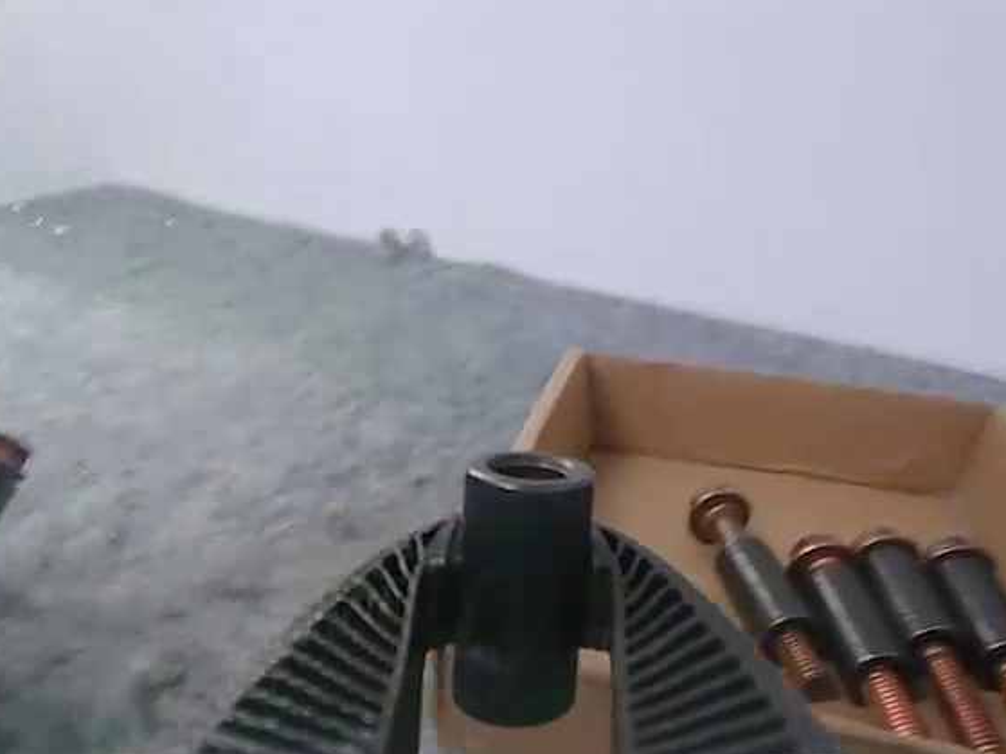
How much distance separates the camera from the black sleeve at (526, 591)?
11.1 cm

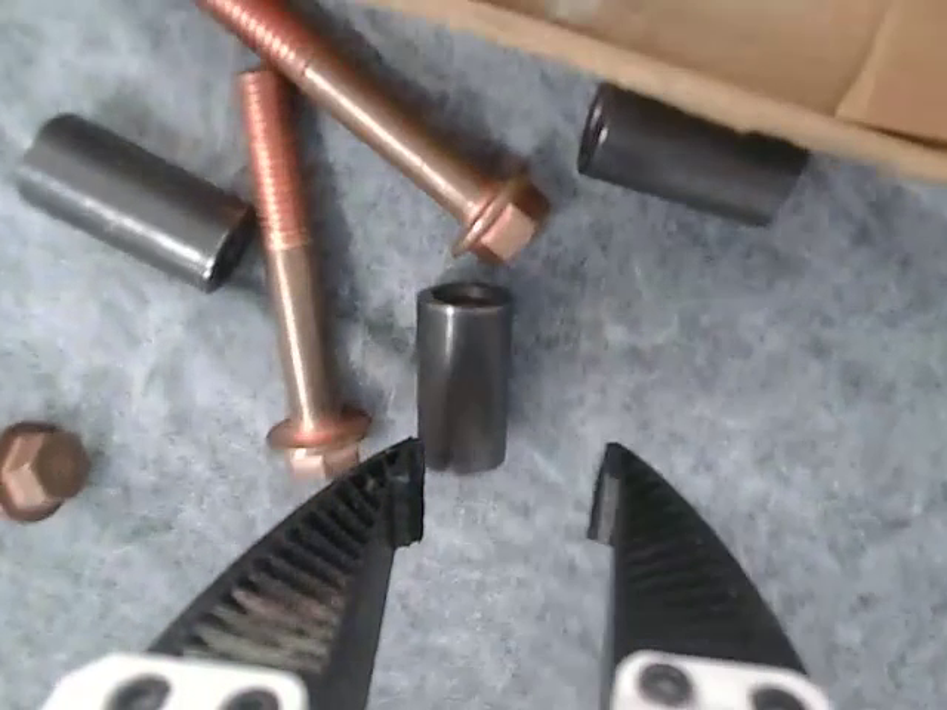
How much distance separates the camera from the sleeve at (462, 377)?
12.3 cm

